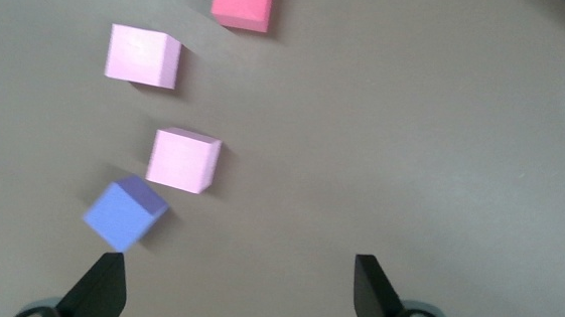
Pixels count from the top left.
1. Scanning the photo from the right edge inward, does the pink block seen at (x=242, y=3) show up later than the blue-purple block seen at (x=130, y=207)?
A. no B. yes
A
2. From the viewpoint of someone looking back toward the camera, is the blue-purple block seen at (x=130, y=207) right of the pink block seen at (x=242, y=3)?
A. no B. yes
B
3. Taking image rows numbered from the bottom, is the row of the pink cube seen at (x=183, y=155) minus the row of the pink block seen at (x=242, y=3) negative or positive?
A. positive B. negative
B
